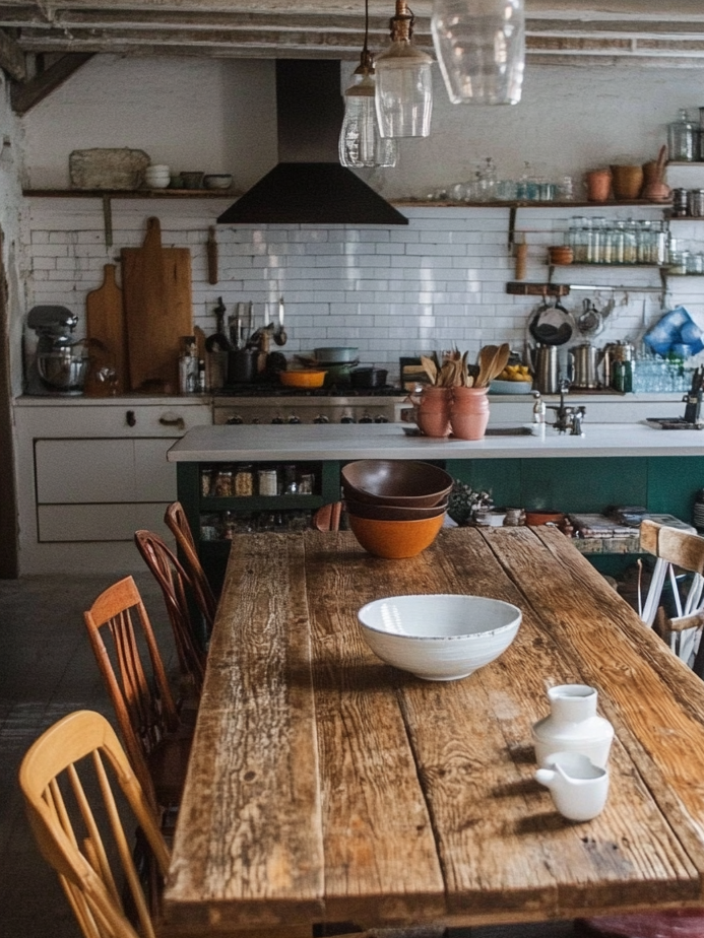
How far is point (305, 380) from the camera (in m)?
7.93
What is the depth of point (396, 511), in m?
3.81
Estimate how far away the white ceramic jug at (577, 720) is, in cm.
227.3
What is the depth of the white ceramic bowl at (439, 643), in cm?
281.1
